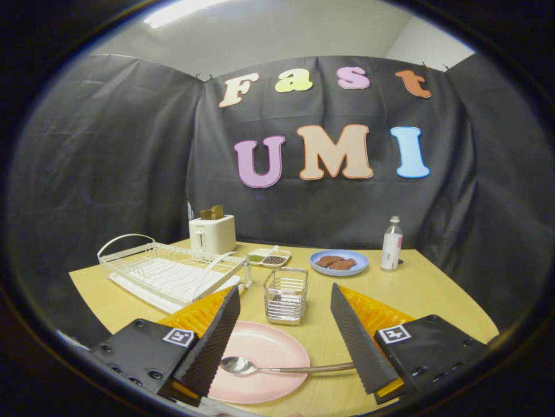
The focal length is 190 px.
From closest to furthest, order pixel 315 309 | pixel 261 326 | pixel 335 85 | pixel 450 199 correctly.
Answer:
1. pixel 261 326
2. pixel 315 309
3. pixel 450 199
4. pixel 335 85

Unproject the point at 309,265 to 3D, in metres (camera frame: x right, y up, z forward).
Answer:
(0.109, -0.226, 0.621)

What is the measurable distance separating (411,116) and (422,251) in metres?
0.783

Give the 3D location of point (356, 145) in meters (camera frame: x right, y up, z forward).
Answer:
(0.379, 0.354, 0.816)

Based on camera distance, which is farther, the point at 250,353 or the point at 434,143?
the point at 434,143

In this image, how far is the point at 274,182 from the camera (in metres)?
0.978

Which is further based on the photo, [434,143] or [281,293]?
[434,143]

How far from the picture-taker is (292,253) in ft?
2.532

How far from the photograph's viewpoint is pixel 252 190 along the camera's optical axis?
1.024 metres

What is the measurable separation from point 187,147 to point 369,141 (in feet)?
3.615

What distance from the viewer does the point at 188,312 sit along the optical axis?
9.1cm

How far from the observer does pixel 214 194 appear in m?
1.091

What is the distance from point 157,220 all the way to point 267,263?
784 millimetres

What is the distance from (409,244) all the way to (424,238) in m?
0.089

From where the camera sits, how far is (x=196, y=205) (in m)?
1.125

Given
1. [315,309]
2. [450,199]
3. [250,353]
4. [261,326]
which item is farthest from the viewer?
[450,199]

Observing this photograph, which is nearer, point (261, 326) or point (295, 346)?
point (295, 346)

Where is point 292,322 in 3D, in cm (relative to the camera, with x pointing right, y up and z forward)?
(2.4, -24.4, 29.3)

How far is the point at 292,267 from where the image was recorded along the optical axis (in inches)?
23.91

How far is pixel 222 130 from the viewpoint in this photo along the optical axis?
1060 millimetres

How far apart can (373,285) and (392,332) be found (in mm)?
459

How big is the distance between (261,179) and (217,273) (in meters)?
0.628

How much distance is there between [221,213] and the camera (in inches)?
31.11
